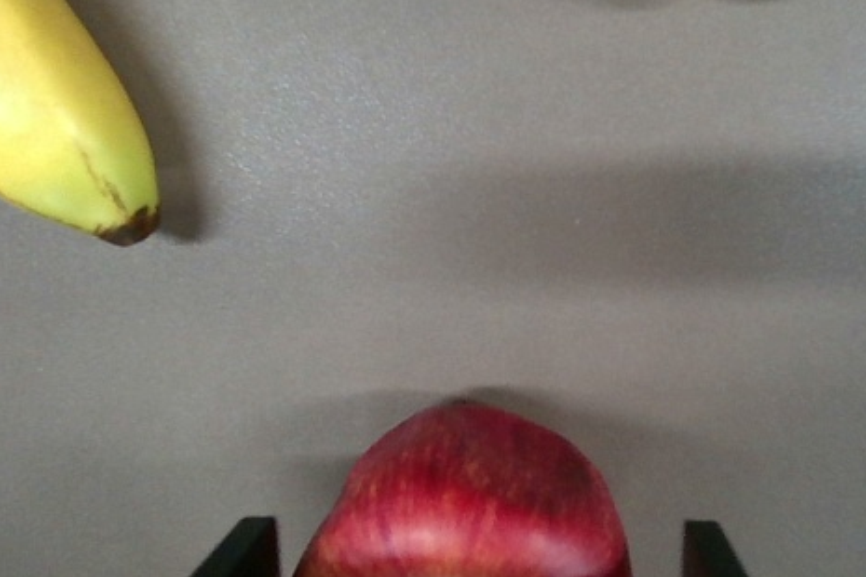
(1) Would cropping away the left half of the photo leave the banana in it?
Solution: no
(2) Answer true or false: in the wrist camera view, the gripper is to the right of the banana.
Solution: true
